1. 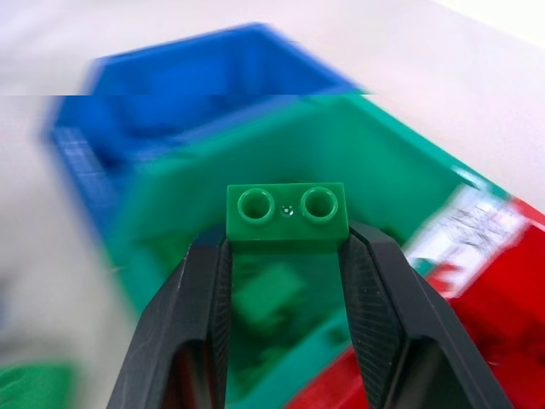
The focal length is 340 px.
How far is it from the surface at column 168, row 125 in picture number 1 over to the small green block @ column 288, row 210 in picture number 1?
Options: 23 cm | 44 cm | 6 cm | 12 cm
23 cm

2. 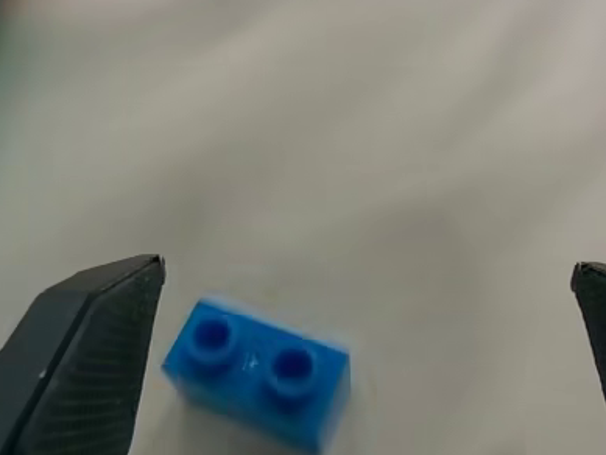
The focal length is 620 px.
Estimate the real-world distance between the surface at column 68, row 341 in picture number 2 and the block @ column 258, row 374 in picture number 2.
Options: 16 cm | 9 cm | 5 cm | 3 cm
5 cm

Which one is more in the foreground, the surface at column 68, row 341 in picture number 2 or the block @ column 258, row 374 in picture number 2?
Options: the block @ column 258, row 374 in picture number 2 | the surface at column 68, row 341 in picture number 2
the surface at column 68, row 341 in picture number 2

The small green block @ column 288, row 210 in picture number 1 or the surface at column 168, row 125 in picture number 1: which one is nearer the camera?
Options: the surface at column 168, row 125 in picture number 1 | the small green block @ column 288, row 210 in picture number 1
the small green block @ column 288, row 210 in picture number 1

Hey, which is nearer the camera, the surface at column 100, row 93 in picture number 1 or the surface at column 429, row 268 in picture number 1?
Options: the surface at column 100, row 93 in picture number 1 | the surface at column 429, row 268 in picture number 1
the surface at column 429, row 268 in picture number 1

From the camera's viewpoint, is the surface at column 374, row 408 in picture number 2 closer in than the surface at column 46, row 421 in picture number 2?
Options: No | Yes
No

